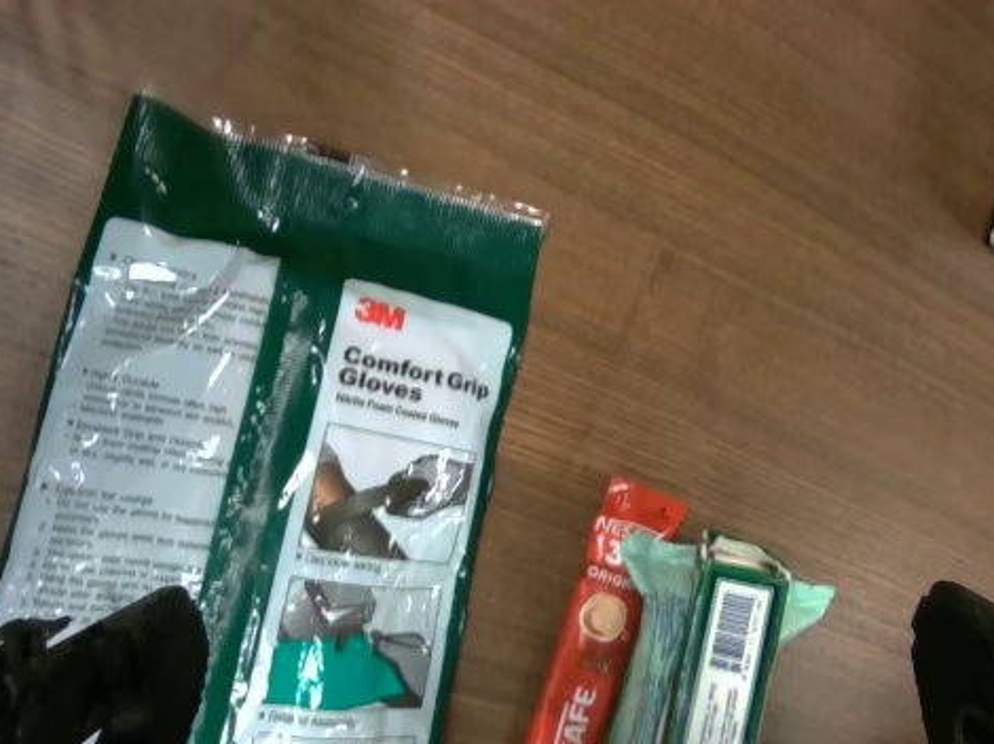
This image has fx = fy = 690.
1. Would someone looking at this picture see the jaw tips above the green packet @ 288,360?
No.
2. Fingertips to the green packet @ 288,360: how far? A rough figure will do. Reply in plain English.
Estimated at 15 cm.
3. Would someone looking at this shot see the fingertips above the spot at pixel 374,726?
Yes.
